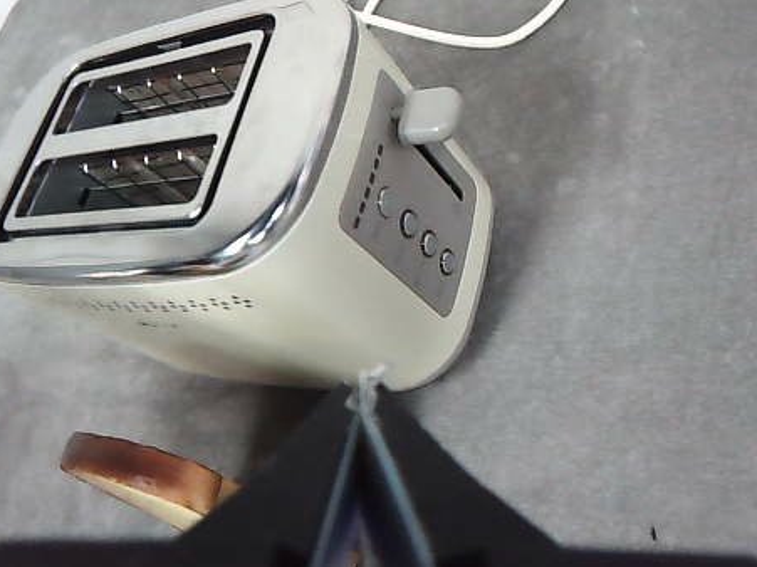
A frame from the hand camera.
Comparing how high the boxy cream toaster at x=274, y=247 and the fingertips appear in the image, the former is higher.
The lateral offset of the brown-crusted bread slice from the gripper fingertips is 100 mm to the left.
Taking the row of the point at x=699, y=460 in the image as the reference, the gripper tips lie above it.
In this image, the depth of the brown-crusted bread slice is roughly 343 mm.
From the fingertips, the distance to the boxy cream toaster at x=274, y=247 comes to 174 mm.
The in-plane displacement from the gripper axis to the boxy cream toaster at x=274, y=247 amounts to 38 mm to the left and 35 mm down.
